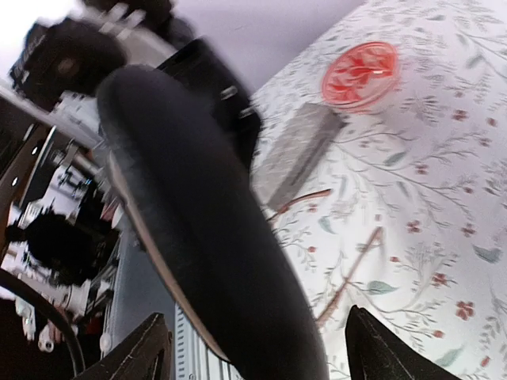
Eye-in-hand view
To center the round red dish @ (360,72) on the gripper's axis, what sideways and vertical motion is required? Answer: 14.9 cm right, then 9.2 cm up
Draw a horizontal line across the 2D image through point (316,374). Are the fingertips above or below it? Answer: above
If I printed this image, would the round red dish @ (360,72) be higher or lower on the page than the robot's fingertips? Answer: higher
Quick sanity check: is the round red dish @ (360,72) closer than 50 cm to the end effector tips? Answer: yes
